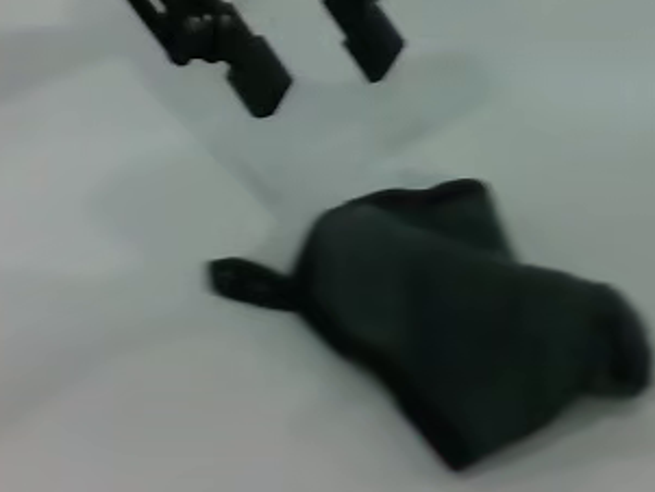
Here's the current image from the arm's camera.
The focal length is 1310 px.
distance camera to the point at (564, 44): 605 mm
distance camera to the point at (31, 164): 555 mm
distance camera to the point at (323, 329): 456 mm
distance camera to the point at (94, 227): 517 mm
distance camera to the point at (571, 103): 565 mm
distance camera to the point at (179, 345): 460 mm
